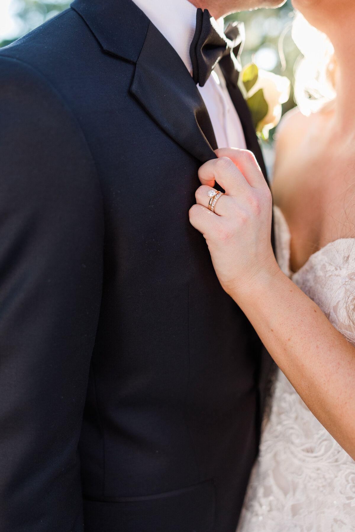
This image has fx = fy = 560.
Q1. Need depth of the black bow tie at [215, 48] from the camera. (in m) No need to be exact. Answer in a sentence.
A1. That's 0.46 m.

